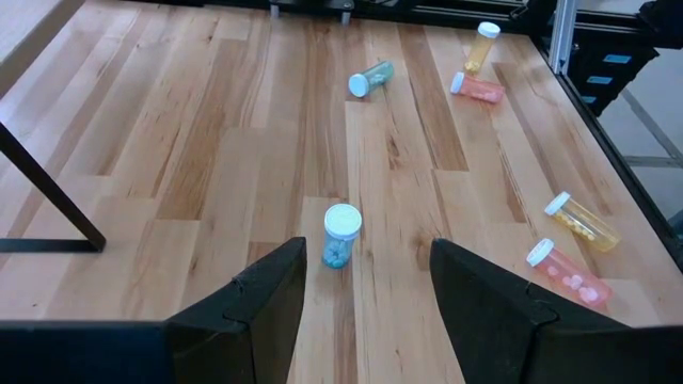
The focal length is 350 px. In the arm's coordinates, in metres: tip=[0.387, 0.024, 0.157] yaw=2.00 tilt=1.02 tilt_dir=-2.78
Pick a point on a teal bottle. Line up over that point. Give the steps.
Teal bottle: at (342, 235)
Where the gripper would land: (335, 369)
Error right in the picture: about -0.002 m
Error up in the picture: about 0.073 m
Picture right, in the arm's axes = (cos(yaw), sin(yaw)) = (cos(2.00), sin(2.00)) = (-0.416, 0.909)
Picture up, in the arm's axes = (-sin(yaw), cos(yaw)) = (-0.909, -0.416)
Move = error right * picture right + error up * picture up = -0.002 * (-0.416, 0.909) + 0.073 * (-0.909, -0.416) = (-0.066, -0.032) m
New position = tip + move = (0.387, 0.024) + (-0.066, -0.032) = (0.321, -0.008) m
Distance to move = sqrt((-0.066)^2 + (-0.032)^2) = 0.073 m
Lined up to begin with (within 0.02 m)? 0.073 >= 0.02, so no
